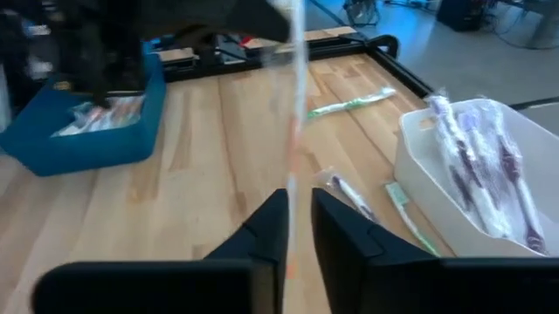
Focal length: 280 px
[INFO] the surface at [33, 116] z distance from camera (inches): 16.7
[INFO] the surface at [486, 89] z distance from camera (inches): 83.0
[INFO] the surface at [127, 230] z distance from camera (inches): 13.0
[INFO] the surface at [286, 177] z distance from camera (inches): 15.0
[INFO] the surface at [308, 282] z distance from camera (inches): 10.8
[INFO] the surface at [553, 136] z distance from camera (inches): 11.4
